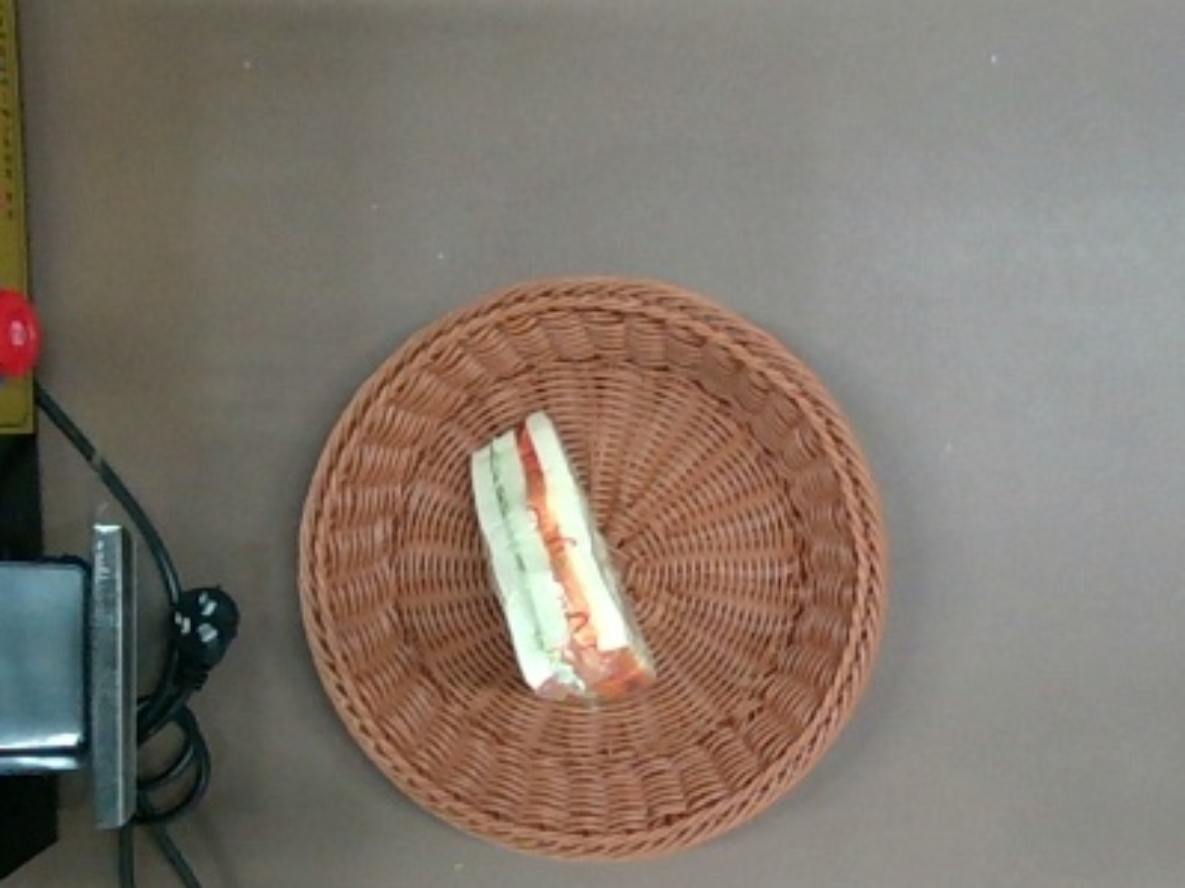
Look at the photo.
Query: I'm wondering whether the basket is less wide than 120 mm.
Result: No
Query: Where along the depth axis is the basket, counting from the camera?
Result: 602 mm
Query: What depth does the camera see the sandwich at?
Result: 529 mm
